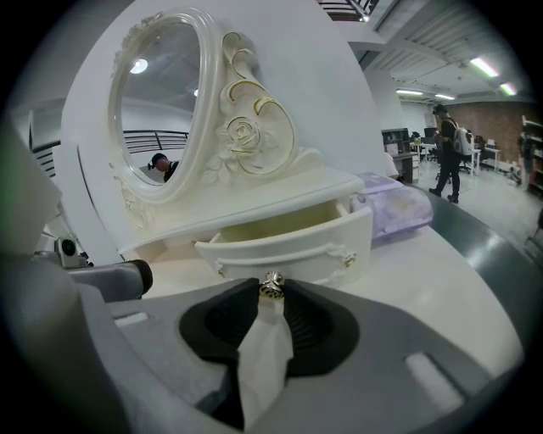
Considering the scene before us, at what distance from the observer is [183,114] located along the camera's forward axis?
3.585 metres

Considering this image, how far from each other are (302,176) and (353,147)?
13.0 cm

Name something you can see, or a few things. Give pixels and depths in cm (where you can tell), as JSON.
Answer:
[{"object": "small drawer", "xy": [288, 247], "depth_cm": 10.4}, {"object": "purple tissue pack", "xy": [395, 203]}]

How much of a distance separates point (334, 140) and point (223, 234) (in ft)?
0.842

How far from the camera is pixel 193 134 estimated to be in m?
0.204

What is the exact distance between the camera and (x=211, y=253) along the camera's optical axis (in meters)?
0.122

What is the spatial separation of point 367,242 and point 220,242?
160 millimetres

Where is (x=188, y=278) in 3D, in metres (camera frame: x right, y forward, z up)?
(-0.167, 0.216, -0.122)

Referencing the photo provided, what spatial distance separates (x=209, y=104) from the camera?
0.176 m

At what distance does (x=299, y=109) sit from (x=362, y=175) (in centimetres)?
16.5

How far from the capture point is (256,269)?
11.5 centimetres

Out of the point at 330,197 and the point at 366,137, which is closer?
the point at 330,197

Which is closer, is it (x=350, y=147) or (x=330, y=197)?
(x=330, y=197)

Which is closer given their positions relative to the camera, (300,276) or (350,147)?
(300,276)

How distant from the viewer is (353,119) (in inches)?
7.50

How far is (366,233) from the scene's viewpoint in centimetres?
10.1

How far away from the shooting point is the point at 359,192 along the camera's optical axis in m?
0.142

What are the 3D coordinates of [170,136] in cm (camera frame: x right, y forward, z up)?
(-412.2, 384.6, 327.3)
